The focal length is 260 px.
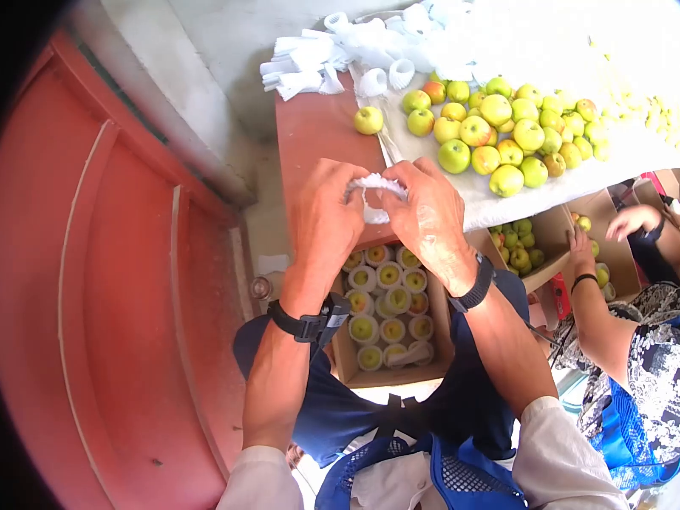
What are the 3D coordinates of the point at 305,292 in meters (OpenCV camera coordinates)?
(-0.037, 0.041, 0.280)

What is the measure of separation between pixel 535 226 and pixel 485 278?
0.646 meters

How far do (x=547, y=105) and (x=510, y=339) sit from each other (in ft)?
1.860

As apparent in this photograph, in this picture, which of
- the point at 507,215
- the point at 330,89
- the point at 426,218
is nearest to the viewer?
the point at 426,218

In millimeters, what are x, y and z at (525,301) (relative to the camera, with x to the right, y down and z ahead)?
(281, 71, 321)

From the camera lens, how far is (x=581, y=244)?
481mm

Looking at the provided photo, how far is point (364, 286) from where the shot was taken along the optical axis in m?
0.745

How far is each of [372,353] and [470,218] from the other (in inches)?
19.23

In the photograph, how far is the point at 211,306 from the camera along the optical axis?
0.660m

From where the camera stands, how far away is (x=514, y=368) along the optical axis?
0.242 m

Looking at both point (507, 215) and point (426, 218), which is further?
point (507, 215)

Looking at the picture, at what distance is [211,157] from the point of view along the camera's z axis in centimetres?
72.4

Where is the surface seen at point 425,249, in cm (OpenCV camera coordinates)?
(8.9, -0.7, 26.3)

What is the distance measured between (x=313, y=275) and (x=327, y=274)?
0.64 inches

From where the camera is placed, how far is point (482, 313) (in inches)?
9.93

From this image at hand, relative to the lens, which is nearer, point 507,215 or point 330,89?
point 507,215

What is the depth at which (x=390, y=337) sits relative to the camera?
73.6 cm

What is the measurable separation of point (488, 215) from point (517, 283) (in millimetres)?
156

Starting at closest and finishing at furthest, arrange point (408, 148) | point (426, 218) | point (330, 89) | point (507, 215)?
point (426, 218) → point (507, 215) → point (408, 148) → point (330, 89)

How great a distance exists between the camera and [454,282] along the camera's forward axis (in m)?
0.257

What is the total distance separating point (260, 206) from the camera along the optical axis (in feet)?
3.530

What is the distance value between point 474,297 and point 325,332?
0.638 ft
